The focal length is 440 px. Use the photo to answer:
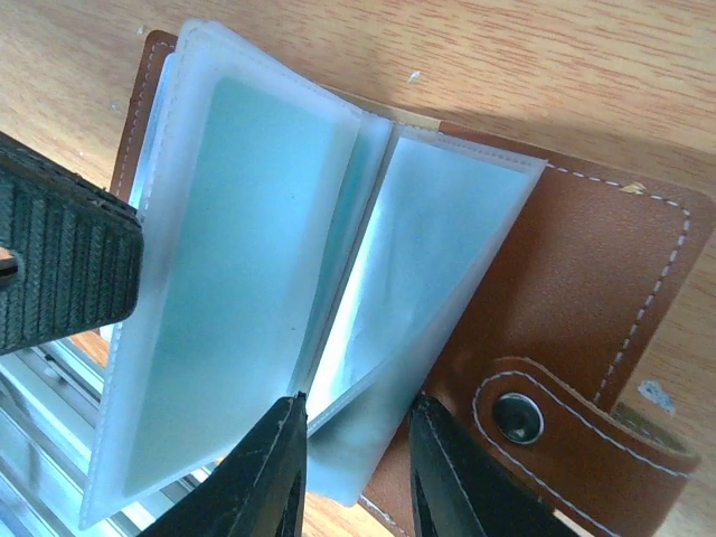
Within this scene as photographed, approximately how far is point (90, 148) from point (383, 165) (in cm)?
12.4

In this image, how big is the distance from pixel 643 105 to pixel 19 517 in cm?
28.2

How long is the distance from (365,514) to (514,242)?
0.092 m

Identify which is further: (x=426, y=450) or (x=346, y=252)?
(x=346, y=252)

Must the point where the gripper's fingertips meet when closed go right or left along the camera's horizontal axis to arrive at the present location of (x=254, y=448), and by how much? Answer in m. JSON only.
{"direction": "left", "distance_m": 0.017}

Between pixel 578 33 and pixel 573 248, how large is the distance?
0.051m

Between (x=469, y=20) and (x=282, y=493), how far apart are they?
116 millimetres

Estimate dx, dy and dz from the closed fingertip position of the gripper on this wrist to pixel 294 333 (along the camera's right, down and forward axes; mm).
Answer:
(-17, -15, 23)

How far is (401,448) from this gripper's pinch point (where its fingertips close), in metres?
0.031

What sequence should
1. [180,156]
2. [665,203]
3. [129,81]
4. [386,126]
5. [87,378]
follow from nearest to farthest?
[180,156] → [665,203] → [386,126] → [129,81] → [87,378]

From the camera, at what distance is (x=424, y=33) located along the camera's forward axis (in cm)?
11.6

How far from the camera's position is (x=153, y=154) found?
6.5 centimetres

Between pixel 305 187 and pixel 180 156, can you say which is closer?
pixel 180 156

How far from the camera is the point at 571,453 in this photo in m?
0.090

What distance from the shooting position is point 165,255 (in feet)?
0.235

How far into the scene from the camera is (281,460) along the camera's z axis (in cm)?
7.4

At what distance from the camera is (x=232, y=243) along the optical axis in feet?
0.276

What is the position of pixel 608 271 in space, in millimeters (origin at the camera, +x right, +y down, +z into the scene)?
(56, 1, 97)

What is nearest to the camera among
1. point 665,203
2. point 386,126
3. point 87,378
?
point 665,203

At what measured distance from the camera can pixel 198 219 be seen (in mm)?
74

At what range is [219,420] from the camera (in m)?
0.101

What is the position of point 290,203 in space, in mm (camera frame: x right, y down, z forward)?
(-14, -14, 96)

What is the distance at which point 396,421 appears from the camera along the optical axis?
11.3cm

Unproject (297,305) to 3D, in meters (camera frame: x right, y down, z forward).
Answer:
(-0.015, 0.011, 0.114)

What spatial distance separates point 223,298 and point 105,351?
116mm

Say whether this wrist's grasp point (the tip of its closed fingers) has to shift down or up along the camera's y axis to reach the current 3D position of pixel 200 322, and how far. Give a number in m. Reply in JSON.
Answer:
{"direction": "up", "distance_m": 0.023}
